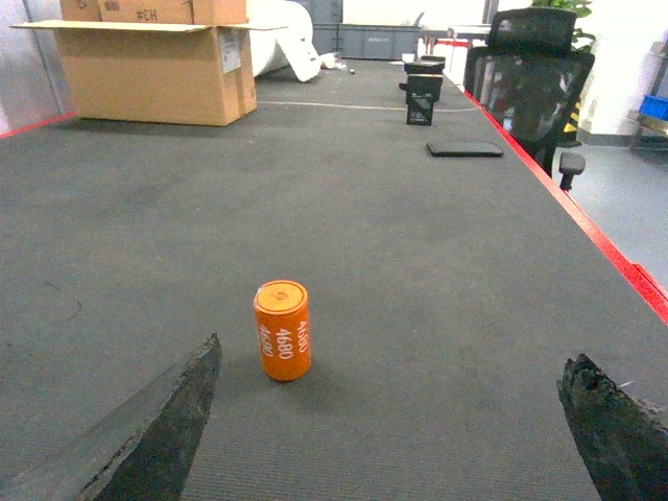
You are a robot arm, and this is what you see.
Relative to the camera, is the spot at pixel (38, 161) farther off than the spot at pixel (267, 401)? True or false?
true
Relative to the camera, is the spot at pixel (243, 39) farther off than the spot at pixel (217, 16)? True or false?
true
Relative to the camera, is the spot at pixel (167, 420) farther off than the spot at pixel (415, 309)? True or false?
false
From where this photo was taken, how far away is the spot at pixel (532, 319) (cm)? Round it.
approximately 46 centimeters
